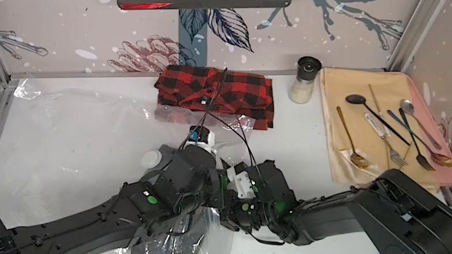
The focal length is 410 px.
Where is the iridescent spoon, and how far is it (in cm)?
(439, 158), 101.9 cm
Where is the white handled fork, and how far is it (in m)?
(374, 124), 1.094 m
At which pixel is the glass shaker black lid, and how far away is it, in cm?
(303, 88), 113.7 cm
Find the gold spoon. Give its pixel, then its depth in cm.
(358, 160), 101.8 cm
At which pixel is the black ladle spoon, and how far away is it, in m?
(355, 99), 1.160 m
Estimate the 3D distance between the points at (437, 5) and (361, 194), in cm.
77.4
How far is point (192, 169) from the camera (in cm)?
61.9
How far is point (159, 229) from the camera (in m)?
0.610
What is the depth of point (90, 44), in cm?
121.6
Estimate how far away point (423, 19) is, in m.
1.105
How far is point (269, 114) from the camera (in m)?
1.130
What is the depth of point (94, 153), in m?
1.066
